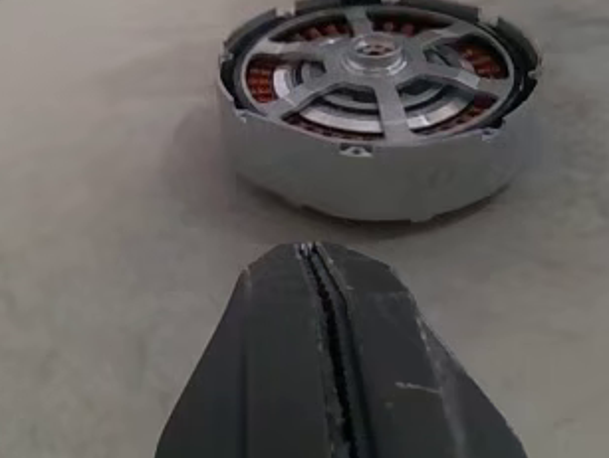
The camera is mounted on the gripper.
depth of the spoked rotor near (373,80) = 20.7 cm
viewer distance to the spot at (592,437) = 14.4 cm
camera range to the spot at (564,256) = 18.3 cm
